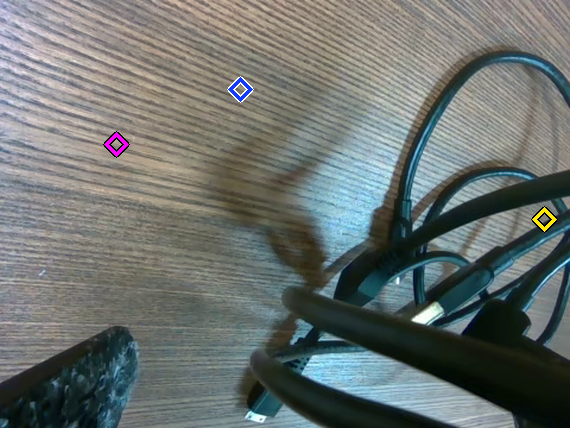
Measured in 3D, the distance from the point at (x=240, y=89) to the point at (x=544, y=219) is 22.6 cm.
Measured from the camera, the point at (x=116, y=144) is 12.4 cm away.
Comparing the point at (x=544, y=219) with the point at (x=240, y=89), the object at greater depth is the point at (x=544, y=219).
